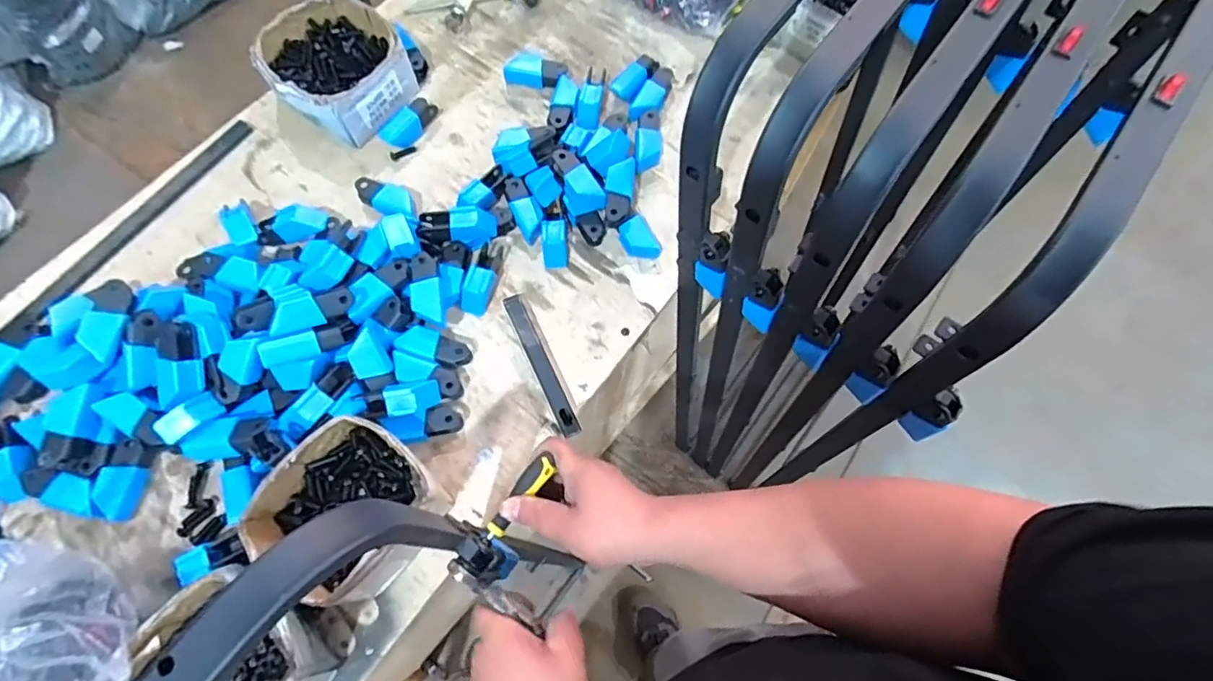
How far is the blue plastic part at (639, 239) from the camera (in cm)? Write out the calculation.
Edge pixels: (630, 216), (655, 259)
Real size ≈ 6.2 cm
Size in the image = √((655 − 630)² + (259 − 216)²) = 50 px
Focal length ≈ 560 px
Depth = focal length × real size ÷ size in the image = 560 × 6.2 ÷ 50 = 69.4 cm
